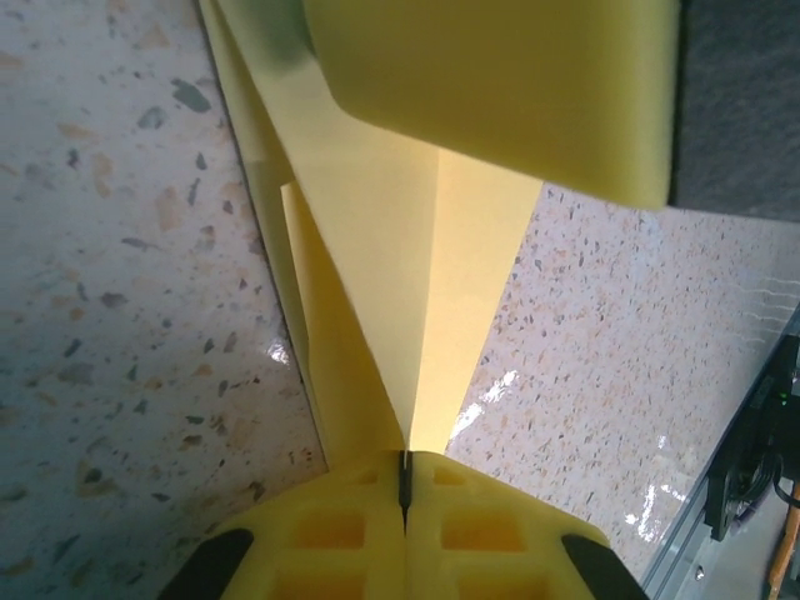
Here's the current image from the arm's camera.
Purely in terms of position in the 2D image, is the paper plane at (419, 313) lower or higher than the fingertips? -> higher
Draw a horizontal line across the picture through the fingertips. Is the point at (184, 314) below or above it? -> above
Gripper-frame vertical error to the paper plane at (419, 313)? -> up: 2.9cm
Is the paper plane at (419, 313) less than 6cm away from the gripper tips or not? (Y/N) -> Y
